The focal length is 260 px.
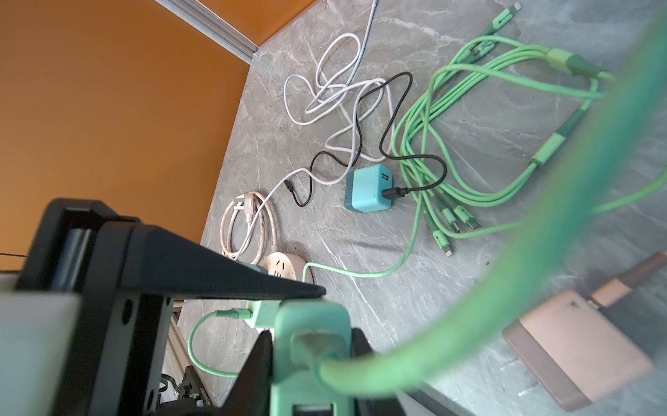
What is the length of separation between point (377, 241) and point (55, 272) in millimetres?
241

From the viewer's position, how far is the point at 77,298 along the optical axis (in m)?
0.072

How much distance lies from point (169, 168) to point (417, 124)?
1.996 feet

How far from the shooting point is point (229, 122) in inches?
27.59

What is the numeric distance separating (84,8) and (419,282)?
2.639ft

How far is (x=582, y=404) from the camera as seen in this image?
0.144 m

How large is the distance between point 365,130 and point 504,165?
0.156 meters

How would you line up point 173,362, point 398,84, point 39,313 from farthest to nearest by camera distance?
point 173,362 → point 398,84 → point 39,313

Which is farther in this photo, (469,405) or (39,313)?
(469,405)

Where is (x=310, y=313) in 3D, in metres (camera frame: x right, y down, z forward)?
(-0.008, 0.032, 0.086)

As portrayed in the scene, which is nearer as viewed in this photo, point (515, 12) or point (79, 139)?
point (515, 12)

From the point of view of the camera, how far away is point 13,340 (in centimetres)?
6.3

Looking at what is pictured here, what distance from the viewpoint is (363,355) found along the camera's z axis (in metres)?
0.080

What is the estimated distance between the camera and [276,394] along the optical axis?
7.3 centimetres

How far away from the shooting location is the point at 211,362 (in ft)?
1.500

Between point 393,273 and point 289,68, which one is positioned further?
point 289,68

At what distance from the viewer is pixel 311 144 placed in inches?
15.64

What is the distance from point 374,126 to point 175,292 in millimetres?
279

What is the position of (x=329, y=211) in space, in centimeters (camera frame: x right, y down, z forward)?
(-0.7, 0.3, 33.6)

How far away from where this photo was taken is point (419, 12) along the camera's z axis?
1.006 ft

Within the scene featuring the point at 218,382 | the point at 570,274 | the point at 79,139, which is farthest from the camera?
the point at 79,139

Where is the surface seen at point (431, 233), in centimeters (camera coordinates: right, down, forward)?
(8.6, 2.1, 23.9)

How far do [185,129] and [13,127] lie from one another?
30.5 cm
